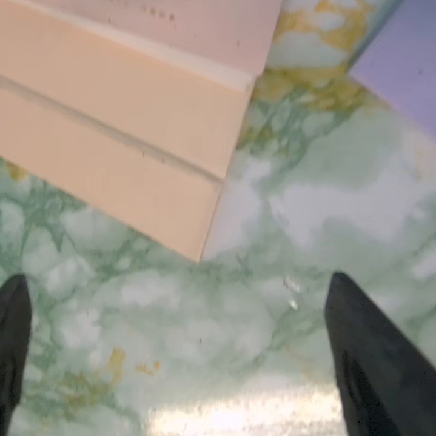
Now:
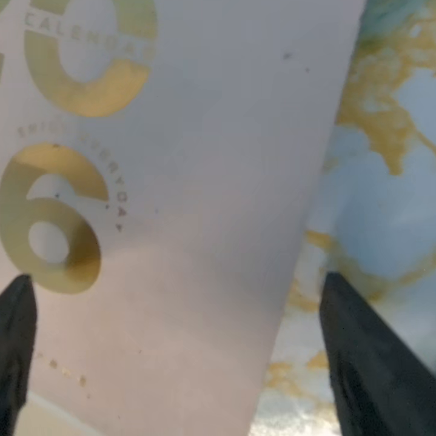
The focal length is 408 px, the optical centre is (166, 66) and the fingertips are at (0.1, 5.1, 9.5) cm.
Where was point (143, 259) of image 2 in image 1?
out of view
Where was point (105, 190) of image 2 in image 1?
out of view
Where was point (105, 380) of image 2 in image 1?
[186, 13]
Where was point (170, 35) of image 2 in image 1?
out of view
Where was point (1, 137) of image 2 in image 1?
out of view
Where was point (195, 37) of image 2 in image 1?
out of view
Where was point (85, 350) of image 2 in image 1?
out of view
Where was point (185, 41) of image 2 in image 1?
out of view
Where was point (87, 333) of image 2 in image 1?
out of view
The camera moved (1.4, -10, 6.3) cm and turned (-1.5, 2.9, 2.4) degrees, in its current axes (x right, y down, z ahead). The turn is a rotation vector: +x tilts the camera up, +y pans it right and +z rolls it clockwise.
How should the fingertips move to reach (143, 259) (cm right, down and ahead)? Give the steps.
Same point in image 1: out of view, so can't triangulate
Estimated depth ≈ 10.2 cm
Right of the camera ≈ -0.6 cm
Down from the camera ≈ 4.5 cm
From the fingertips = (right, down, depth) − fingertips = (-0.6, 4.5, 10.2) − (0.1, 5.1, 9.5) = (-0.7, -0.6, 0.7) cm
Between the fingers? maybe
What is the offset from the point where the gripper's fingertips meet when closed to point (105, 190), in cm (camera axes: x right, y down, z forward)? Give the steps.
Same point in image 1: out of view, so can't triangulate
Estimated depth ≈ 10.3 cm
Right of the camera ≈ -1.5 cm
Down from the camera ≈ 2.9 cm
From the fingertips = (right, down, depth) − fingertips = (-1.5, 2.9, 10.3) − (0.1, 5.1, 9.5) = (-1.6, -2.2, 0.8) cm
Between the fingers? no
